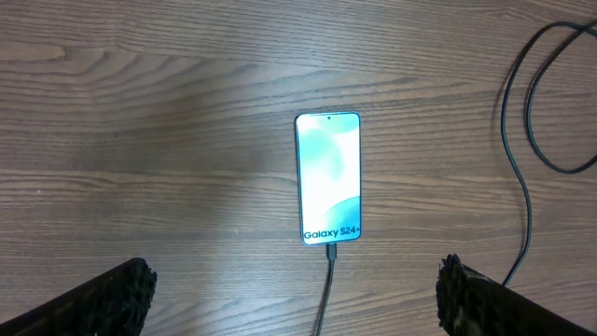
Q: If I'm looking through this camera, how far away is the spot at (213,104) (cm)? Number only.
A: 32.5
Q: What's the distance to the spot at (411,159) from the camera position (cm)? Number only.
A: 38.0
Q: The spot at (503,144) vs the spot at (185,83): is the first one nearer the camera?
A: No.
